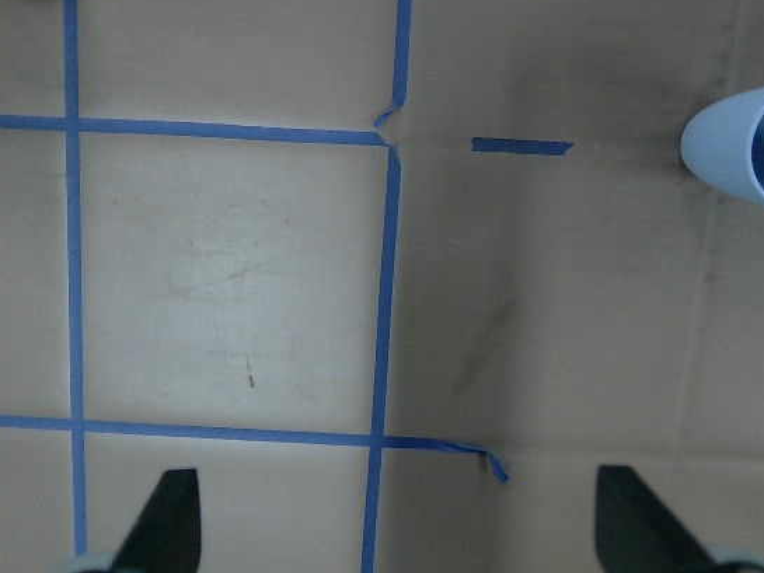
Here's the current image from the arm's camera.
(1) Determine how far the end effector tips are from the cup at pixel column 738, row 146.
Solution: about 0.334 meters
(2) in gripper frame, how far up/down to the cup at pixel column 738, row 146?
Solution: 0.090 meters up
